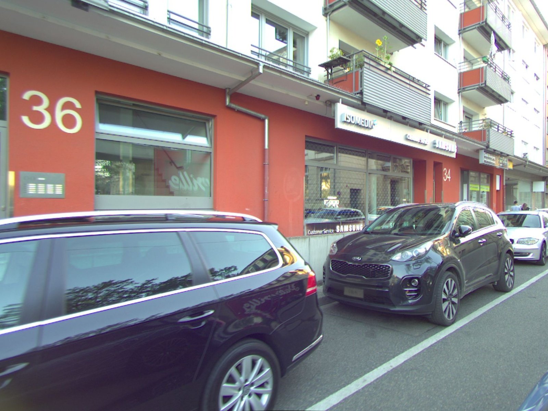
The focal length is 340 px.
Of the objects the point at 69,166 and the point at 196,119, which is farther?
the point at 196,119

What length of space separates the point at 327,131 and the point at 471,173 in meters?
11.9

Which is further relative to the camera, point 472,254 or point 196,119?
point 196,119

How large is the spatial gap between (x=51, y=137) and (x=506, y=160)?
19620 mm

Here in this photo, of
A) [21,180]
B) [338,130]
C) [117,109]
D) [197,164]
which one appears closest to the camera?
[21,180]

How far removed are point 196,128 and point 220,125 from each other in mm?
1728

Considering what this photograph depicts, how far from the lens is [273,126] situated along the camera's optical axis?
863cm

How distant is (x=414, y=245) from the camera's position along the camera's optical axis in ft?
14.4

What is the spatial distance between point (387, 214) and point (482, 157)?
40.0 ft

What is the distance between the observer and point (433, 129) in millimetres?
12217

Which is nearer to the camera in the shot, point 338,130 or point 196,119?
point 196,119

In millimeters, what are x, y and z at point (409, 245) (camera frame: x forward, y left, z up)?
(4428, -1793, -504)

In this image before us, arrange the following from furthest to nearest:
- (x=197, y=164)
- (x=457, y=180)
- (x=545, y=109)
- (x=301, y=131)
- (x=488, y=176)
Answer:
(x=545, y=109) > (x=488, y=176) > (x=457, y=180) > (x=301, y=131) > (x=197, y=164)

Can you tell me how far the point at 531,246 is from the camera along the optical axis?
857 cm

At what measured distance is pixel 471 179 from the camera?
17.7 metres

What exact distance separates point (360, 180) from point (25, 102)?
118 feet

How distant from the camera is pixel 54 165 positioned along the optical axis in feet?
18.5

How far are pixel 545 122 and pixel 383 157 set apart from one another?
24.5m

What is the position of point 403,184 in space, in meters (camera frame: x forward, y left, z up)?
(13.83, -5.35, 0.85)

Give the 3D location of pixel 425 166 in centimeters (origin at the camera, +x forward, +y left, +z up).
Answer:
(1424, -647, 159)

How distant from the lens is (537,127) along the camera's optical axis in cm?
2691

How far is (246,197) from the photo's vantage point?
8.12 m

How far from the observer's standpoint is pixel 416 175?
574 inches
